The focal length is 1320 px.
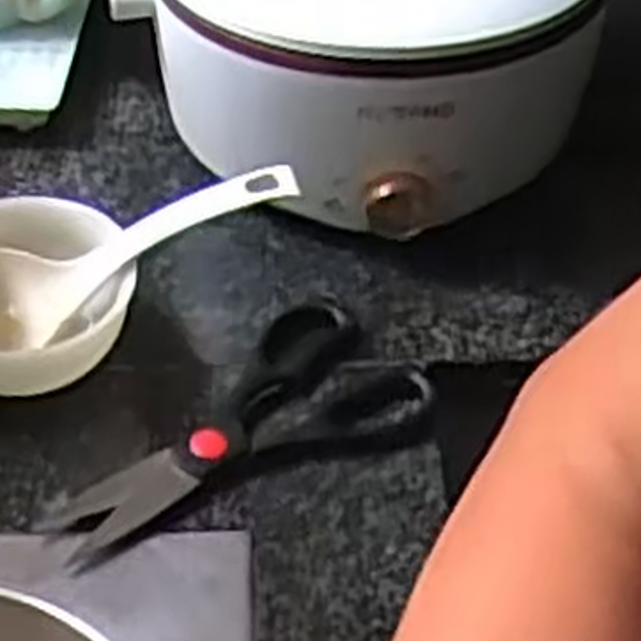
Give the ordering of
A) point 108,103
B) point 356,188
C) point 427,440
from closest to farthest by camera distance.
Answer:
point 427,440 < point 356,188 < point 108,103

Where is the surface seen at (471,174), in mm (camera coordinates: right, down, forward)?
(84, -82, 738)

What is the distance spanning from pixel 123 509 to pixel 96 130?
0.31 m

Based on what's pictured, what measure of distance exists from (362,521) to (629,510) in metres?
0.29

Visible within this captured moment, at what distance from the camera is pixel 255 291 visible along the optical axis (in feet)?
2.34

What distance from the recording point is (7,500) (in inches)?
24.42

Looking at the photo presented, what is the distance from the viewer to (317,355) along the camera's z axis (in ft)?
2.21

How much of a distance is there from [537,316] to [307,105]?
0.17 meters

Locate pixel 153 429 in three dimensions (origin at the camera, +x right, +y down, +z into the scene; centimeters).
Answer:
(-8.3, 5.3, 65.2)

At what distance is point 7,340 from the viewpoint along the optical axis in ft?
2.22

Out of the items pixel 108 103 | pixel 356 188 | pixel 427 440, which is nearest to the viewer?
pixel 427 440

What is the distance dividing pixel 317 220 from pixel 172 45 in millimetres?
128

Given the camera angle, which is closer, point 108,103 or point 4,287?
point 4,287

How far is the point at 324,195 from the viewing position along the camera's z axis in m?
0.73

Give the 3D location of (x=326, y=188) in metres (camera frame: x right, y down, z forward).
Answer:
(0.003, -0.073, 0.724)

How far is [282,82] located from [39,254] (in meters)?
0.16

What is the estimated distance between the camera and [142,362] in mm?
684

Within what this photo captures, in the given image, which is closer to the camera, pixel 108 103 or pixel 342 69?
pixel 342 69

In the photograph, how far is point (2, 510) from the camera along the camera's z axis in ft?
2.03

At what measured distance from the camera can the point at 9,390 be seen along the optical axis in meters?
0.64

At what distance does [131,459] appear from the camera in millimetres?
636

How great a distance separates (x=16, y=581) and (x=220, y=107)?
0.28 metres
